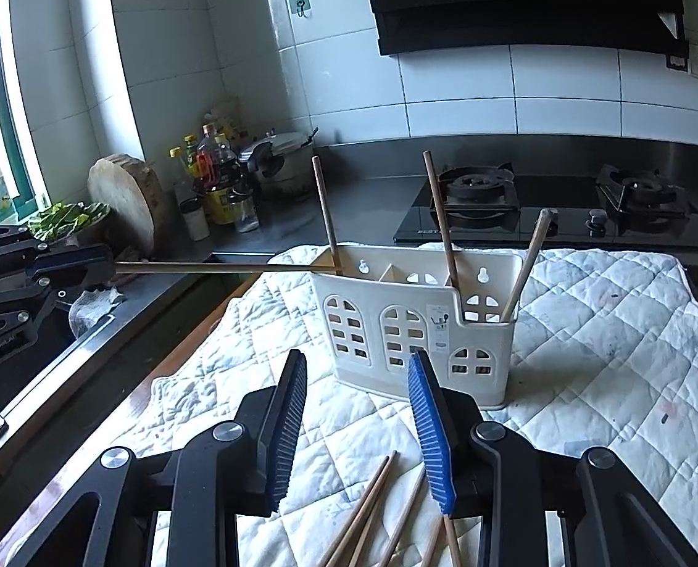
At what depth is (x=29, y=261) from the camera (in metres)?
0.178

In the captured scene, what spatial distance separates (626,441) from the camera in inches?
10.49

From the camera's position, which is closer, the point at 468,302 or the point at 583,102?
the point at 468,302

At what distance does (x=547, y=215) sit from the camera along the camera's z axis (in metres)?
0.193

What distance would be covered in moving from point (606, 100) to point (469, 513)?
116.2 cm

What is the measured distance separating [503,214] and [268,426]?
81.2 centimetres

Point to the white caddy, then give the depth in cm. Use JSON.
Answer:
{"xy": [416, 321], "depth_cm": 32.5}

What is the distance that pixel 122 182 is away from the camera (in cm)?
81.8

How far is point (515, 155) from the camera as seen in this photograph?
3.234 feet

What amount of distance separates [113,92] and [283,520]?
117.1 cm

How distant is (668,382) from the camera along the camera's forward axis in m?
0.299

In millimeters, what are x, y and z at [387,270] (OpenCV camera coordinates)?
(38, -13, 376)

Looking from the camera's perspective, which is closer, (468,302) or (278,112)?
(468,302)

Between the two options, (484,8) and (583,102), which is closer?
(484,8)

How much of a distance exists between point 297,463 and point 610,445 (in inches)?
11.84

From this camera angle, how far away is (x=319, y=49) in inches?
40.91

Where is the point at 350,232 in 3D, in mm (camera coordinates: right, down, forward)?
(3, -115, 849)

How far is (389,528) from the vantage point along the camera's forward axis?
10.43 inches
